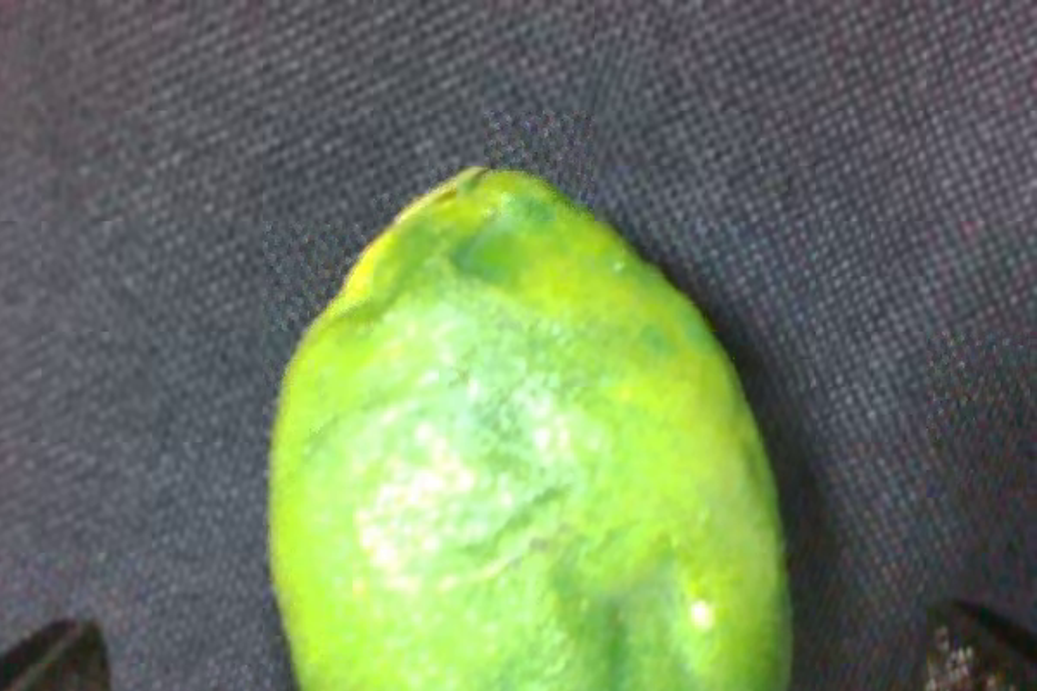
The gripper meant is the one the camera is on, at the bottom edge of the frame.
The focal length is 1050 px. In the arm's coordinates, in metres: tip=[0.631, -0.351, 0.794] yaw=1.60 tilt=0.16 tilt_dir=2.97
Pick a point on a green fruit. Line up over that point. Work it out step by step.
Green fruit: pixel (528, 545)
Spot straight below the gripper: (509, 678)
Offset right in the picture: about 0.001 m
Offset up in the picture: about 0.019 m
Picture right, in the arm's axes = (cos(yaw), sin(yaw)) = (cos(1.60), sin(1.60)) = (-0.029, 1.000)
Picture up, in the arm's axes = (-sin(yaw), cos(yaw)) = (-1.000, -0.029)
Move = offset right * picture right + offset up * picture up = 0.001 * (-0.029, 1.000) + 0.019 * (-1.000, -0.029) = (-0.019, 0.000) m
New position = tip + move = (0.631, -0.351) + (-0.019, 0.000) = (0.612, -0.351) m
Length of the move = sqrt((-0.019)^2 + 0.000^2) = 0.019 m
Lined up to begin with (within 0.02 m)? 0.019 < 0.02, so yes
